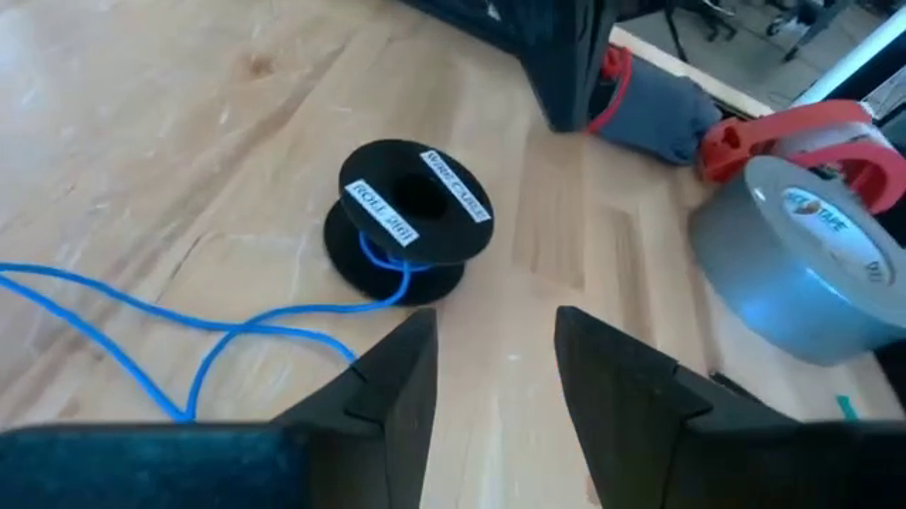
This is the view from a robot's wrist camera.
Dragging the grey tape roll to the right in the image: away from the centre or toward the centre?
away from the centre
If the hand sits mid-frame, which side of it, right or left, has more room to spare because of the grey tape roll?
left
